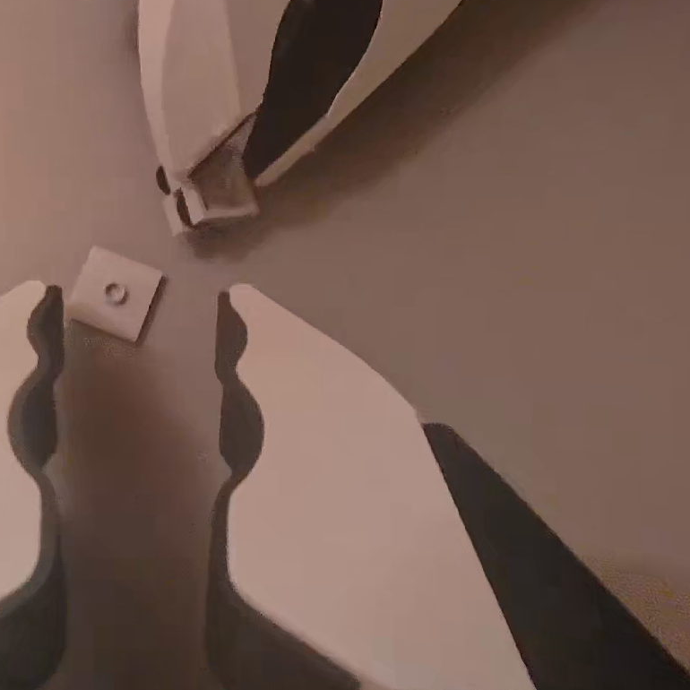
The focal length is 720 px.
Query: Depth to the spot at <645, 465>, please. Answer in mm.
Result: 173 mm
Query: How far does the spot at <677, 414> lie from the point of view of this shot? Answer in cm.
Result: 17.7 cm
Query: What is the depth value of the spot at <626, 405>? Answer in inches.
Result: 6.9 in
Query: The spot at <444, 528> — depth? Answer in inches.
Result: 3.3 in
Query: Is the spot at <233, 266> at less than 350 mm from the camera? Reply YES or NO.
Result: YES
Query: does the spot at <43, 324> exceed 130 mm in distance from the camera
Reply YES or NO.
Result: NO
